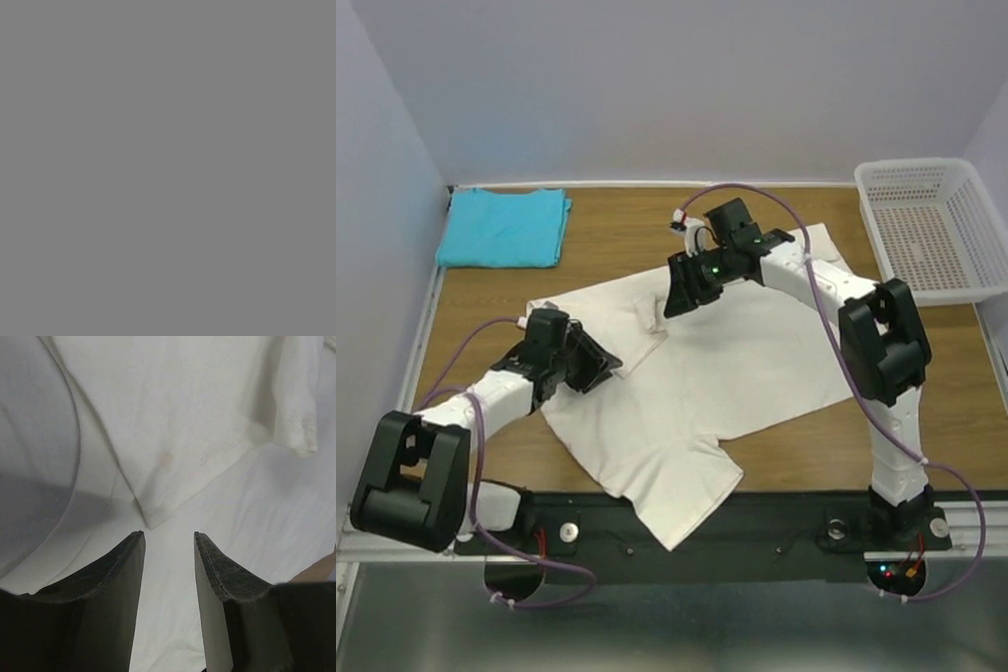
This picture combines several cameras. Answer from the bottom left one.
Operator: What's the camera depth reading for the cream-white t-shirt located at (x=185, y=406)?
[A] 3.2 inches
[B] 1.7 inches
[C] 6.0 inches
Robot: [C]
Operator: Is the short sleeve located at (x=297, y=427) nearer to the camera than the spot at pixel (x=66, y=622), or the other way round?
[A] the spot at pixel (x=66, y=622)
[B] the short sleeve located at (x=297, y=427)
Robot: [A]
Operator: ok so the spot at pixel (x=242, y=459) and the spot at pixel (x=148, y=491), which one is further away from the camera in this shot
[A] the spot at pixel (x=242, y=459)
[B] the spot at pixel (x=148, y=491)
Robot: [A]
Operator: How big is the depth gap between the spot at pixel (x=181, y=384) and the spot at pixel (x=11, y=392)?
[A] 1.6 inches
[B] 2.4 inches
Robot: [A]
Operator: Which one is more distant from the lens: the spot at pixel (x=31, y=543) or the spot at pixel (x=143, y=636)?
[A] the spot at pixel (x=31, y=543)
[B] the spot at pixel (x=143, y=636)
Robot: [B]
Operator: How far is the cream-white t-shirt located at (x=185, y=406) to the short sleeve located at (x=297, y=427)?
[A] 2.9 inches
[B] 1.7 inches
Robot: [A]
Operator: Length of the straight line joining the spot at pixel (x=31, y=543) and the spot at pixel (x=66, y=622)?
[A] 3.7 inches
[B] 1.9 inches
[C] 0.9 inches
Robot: [A]
